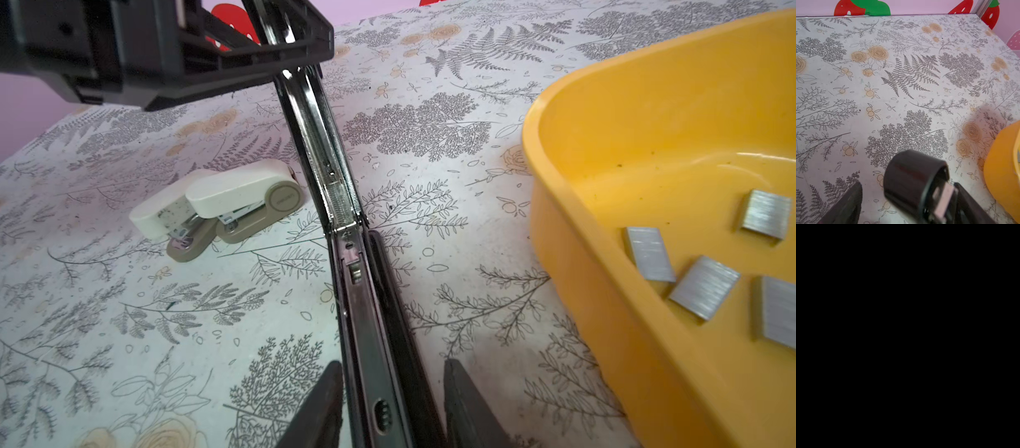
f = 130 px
gripper lateral delta to the yellow tray at 1001,174 = right by 12.7 centimeters
distance from camera to the yellow tray at 1001,174 = 16.8 centimeters
